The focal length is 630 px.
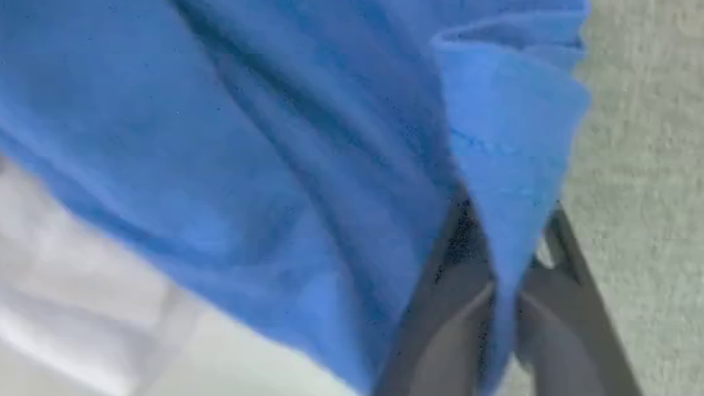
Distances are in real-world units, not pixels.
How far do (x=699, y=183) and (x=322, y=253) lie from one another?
0.065m

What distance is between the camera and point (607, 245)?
111 mm

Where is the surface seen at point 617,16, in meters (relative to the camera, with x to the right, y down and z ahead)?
(0.041, -0.028, 0.090)

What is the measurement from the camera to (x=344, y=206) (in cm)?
10.8

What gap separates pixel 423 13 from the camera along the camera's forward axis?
0.098 meters

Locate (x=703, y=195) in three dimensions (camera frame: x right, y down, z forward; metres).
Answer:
(0.061, 0.001, 0.102)

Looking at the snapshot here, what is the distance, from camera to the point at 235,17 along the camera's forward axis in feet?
0.339

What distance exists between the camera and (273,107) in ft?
0.359

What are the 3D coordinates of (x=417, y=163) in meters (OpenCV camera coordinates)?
(0.011, -0.006, 0.105)

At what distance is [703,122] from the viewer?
9.5 cm

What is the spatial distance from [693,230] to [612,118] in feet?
0.090

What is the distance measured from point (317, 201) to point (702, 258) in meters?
0.070

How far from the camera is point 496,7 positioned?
9.4 cm

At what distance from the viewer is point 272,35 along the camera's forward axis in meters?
0.106

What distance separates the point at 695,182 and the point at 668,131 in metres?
0.011

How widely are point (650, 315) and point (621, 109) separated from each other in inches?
1.72

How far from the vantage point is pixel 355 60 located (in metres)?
0.105
